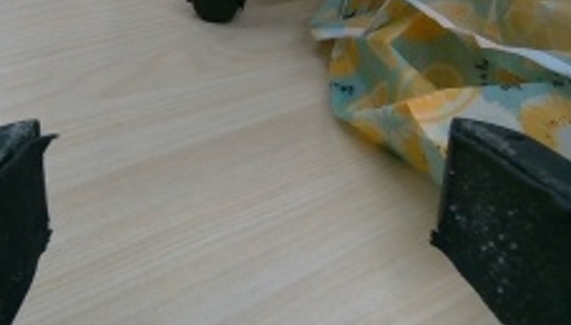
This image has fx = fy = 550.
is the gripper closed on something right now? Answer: No, the jaws are open with nothing between them.
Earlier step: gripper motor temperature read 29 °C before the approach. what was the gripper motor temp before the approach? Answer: 29 °C
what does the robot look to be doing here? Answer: Possibly reaching for a patterned fabric item
Tell me the distance between the surface at [104, 298] and the yellow patterned cloth bag located at [549, 23]. Report lengths in cm. Just the number. Answer: 22.3
i need the depth for the yellow patterned cloth bag located at [549, 23]
Report lengths in cm. Just the number. Answer: 26.0
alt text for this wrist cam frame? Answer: Open gripper above a wood-grain surface
